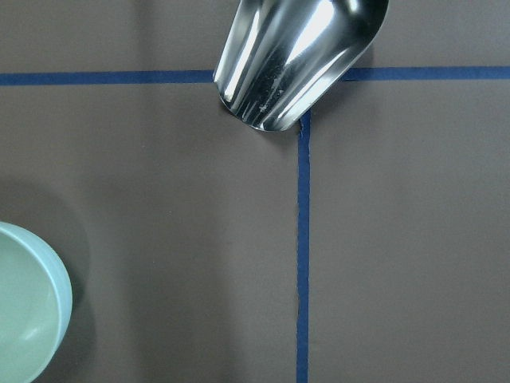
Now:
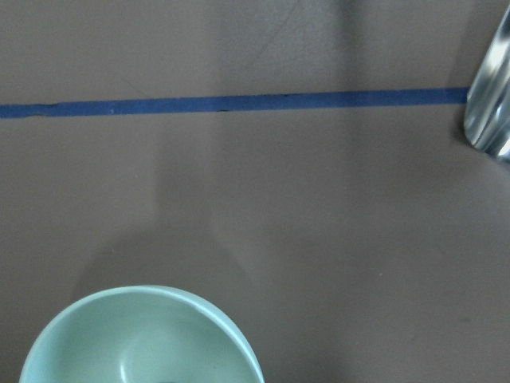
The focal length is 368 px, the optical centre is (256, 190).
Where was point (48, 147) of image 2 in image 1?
out of view
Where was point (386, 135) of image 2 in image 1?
[172, 106]
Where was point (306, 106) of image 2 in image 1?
[112, 82]
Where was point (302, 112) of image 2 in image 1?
[109, 87]
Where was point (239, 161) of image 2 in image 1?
[62, 124]
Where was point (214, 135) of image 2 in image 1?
[42, 103]
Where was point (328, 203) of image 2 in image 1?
[131, 157]
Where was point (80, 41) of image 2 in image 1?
out of view
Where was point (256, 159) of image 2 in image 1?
[75, 123]
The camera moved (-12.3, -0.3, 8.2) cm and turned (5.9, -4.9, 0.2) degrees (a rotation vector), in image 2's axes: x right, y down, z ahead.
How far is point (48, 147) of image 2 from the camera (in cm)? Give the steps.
Match in image 1: out of view, so can't triangulate
Depth ≈ 25.6 cm
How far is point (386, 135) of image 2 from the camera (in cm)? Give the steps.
Match in image 1: (172, 106)
Lens distortion: small
Corrected for the turn = (172, 106) rotated by (-5.9, 4.9, -0.2) degrees = (206, 146)
Disparity in x = 206 - 386 = -180 px
Pixels from centre = 206 - 256 = -50 px
Depth = (focal length * move right - pixels from centre * move ahead) / disparity = (368 * (-12.3) - (-50) * 8.2) / (-180) = (-4526.4 - (-410)) / (-180) = -4116.4 / (-180) = 22.9 cm
